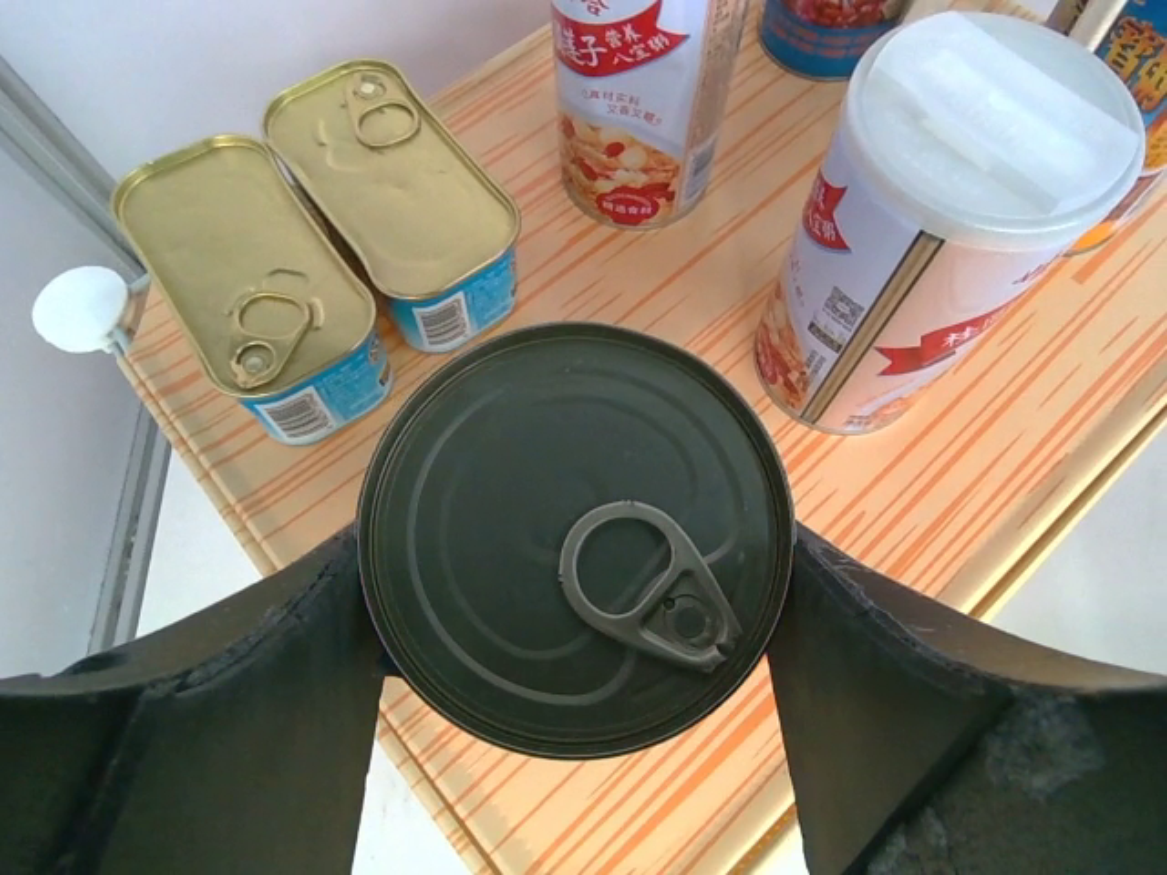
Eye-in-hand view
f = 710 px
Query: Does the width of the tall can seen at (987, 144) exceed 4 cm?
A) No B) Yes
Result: B
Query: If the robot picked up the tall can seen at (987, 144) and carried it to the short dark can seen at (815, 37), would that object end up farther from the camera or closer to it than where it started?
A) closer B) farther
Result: B
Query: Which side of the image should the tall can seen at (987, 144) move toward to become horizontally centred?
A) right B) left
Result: B
